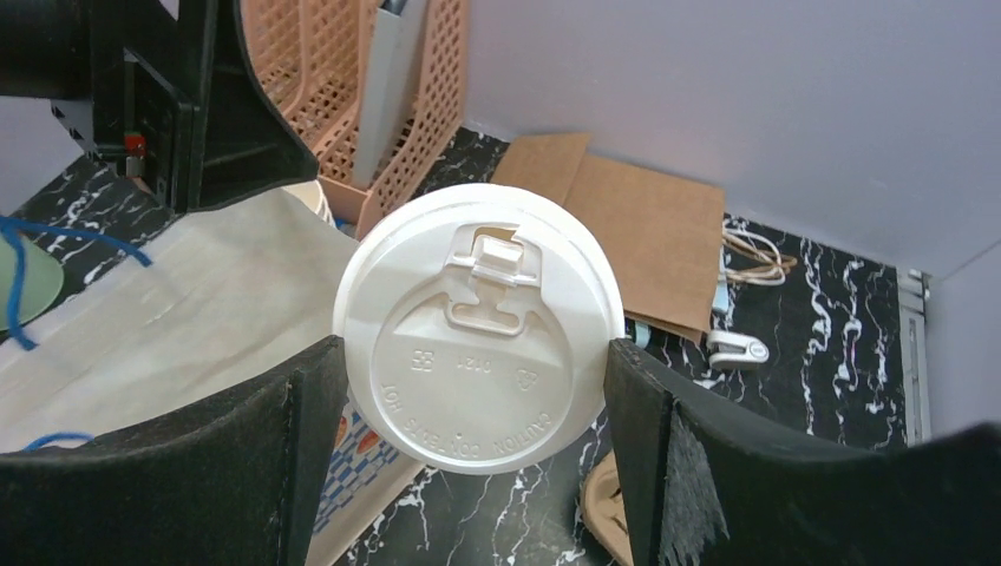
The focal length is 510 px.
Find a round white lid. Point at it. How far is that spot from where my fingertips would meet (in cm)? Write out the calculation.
Where the fingertips would meet: pixel (474, 348), depth ≈ 14.9 cm
Round white lid: pixel (477, 342), depth ≈ 14.3 cm
Ahead = object depth - fingertip depth = 14.3 - 14.9 = -0.6 cm
Right of the fingertips ≈ 0.1 cm
Down from the fingertips ≈ -0.2 cm
Straight-line distance = √(ahead² + right² + down²) = √((-0.6)² + 0.1² + (-0.2)²) = 0.6 cm
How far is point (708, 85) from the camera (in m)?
0.61
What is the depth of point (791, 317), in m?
0.65
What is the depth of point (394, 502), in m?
0.50
